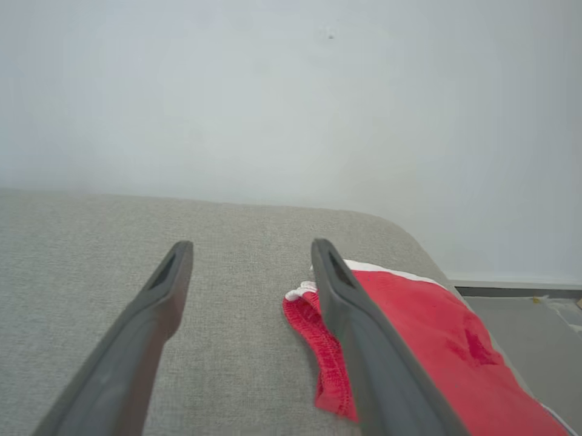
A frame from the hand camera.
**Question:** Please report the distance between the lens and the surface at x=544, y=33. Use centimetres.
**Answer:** 50.6

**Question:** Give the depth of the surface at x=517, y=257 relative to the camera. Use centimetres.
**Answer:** 75.8

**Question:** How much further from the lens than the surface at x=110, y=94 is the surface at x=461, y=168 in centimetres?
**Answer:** 15.6

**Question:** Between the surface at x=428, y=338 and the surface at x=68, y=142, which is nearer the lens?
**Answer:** surface at x=428, y=338

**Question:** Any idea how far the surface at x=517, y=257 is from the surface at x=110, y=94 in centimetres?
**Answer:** 93.9

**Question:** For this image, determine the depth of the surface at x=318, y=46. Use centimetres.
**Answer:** 47.2

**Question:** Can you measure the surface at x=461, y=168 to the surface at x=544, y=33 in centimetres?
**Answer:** 23.5

